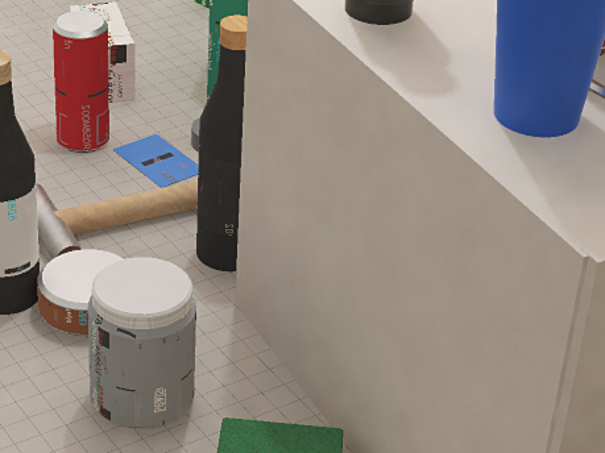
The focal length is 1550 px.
From the camera's point of view, is point (348,19) or the can located at (81,80) farther away? Tell me briefly.
Looks like the can located at (81,80).
From the camera's point of view, is the jar located at (141,343) or point (215,265) farther away? Tell me briefly.
Looks like point (215,265).
From the camera's point of view, is point (79,331) or point (117,66) farther away? Tell me briefly.
Looks like point (117,66).
Is the camera more than 9 ft away from point (214,311)? Return a boolean.
False
How far away does point (232,186) sit from the point where this was shot? Measure in feet. Tell me briefly.
Somewhere near 4.4 ft.
Depth of point (216,102) from the viewer? Measure in feet. Tell me briefly.
4.3 ft.
How far apart, point to point, are the can located at (81,80) and the jar located at (141,343)? Measure in feet. Tell me briefly.
Looks like 1.4 ft.
